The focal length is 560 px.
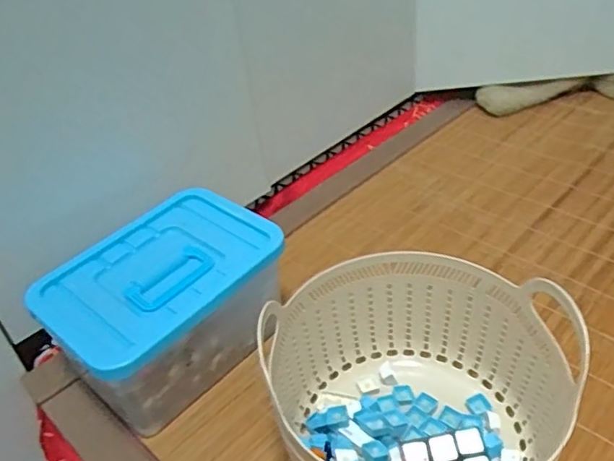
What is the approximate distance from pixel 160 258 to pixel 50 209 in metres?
0.13

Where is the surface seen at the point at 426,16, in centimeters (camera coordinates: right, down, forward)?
(20.2, -36.2, 95.1)

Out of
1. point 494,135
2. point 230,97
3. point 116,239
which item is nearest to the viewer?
point 116,239

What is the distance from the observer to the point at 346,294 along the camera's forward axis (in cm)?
54.2

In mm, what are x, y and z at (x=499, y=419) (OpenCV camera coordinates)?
(171, 168, 501)

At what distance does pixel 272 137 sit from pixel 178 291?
0.31 meters

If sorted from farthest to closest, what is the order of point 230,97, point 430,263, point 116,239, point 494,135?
point 494,135
point 230,97
point 116,239
point 430,263

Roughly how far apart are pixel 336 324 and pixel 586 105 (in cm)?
70.2

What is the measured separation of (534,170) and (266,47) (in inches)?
17.14

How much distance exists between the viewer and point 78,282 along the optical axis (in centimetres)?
55.6

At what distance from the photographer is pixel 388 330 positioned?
1.878ft

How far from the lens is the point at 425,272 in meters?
0.53

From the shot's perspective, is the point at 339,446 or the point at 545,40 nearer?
the point at 339,446

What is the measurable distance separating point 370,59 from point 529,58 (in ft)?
1.08

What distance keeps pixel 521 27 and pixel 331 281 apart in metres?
0.70

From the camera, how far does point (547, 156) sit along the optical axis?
2.847 feet

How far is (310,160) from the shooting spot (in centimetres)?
87.0

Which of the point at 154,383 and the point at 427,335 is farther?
the point at 427,335

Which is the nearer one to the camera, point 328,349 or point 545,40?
point 328,349

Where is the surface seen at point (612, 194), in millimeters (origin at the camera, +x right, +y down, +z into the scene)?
(420, -49, 773)

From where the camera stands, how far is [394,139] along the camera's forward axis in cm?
94.5

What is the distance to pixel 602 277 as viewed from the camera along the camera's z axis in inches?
25.61

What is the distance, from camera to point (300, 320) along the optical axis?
1.693ft
